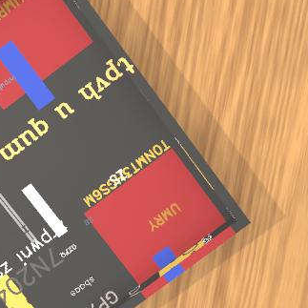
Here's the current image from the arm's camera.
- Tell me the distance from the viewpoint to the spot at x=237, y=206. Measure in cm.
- Maybe 28.7 centimetres.
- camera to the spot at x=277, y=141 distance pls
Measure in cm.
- Estimated at 29.8 centimetres.
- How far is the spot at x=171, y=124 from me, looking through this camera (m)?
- 0.278 metres from the camera.
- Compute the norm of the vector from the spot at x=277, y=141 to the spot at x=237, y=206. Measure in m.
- Estimated: 0.045 metres.
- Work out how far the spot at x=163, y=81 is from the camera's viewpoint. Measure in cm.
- I'd estimate 28.8 centimetres.
